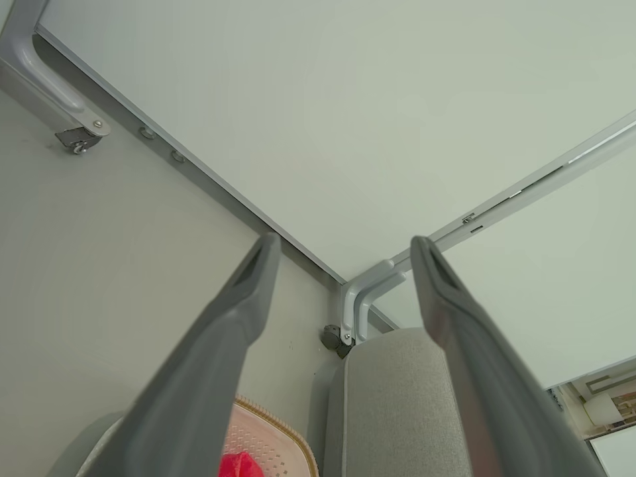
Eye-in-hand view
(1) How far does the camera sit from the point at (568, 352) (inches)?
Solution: Approximately 45.7 inches.
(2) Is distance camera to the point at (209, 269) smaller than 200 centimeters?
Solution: Yes.
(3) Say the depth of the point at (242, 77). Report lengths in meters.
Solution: Approximately 0.653 meters.
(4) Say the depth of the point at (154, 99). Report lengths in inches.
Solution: Approximately 27.2 inches.
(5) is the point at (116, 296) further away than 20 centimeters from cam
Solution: Yes.
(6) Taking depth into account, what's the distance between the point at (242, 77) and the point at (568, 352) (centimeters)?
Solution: Approximately 142.5 centimeters.
